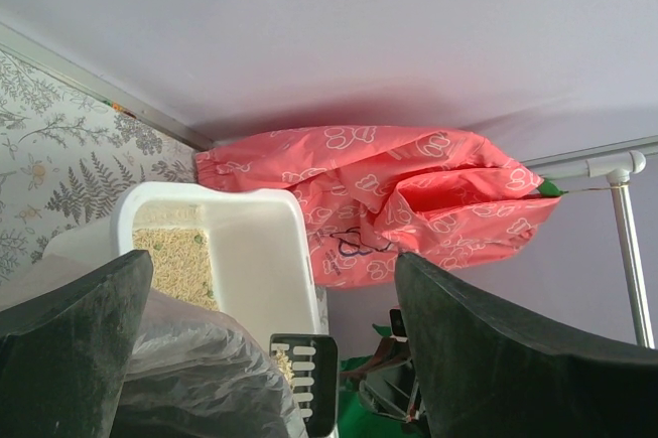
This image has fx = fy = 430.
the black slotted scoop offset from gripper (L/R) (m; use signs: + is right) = 0.032
